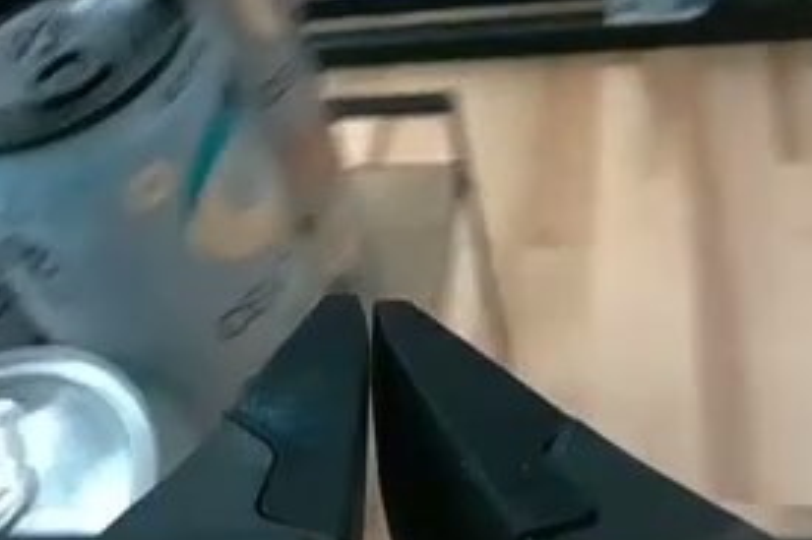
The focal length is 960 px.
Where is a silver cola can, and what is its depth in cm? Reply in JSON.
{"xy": [98, 160], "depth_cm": 14.8}
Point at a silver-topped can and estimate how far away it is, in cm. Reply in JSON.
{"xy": [19, 452], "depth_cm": 14.7}
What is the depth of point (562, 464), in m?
0.067
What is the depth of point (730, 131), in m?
0.501
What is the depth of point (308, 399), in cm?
7.7
